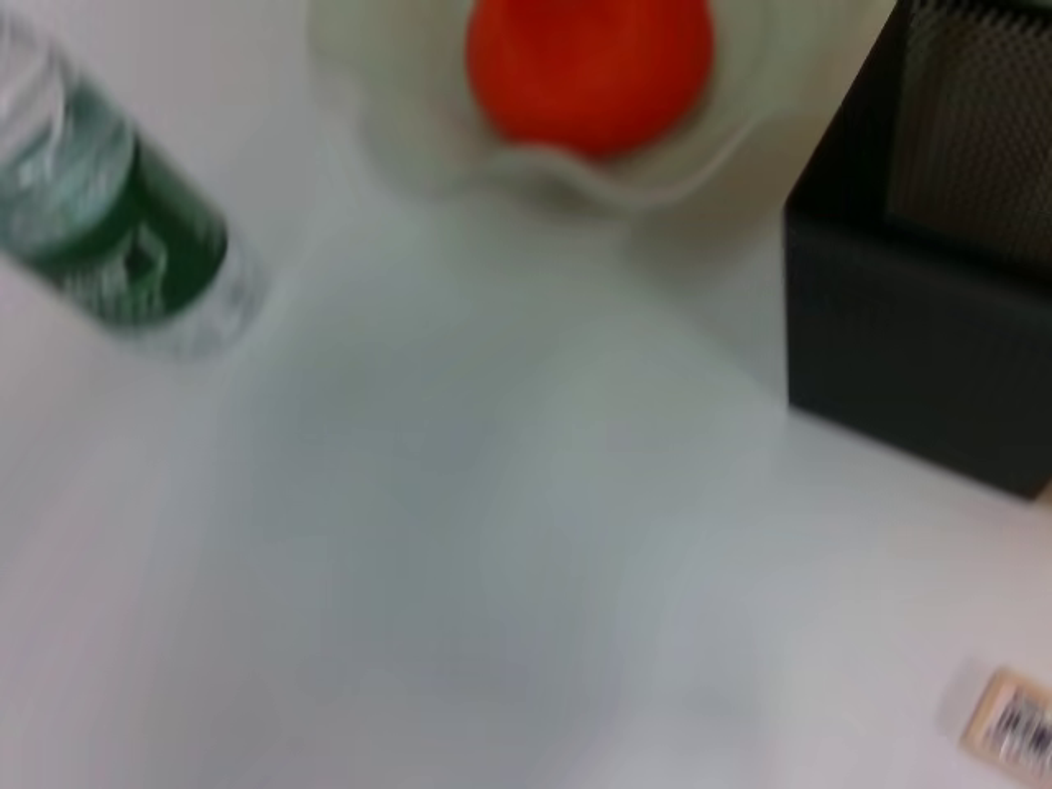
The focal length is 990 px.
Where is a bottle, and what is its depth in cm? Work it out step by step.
Position in the image: (124, 224)
Edges: (22, 265), (148, 142)
Apparent size = sqrt((148 - 22)^2 + (265 - 142)^2) = 176 px
True size: about 5.5 cm
Distance from the camera = focal length * true size / apparent size = 990 * 5.5 / 176 = 30.9 cm
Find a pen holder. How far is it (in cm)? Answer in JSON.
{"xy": [937, 280], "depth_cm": 20.1}
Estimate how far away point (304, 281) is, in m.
0.38
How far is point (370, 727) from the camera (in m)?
0.30
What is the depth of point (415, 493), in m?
0.33
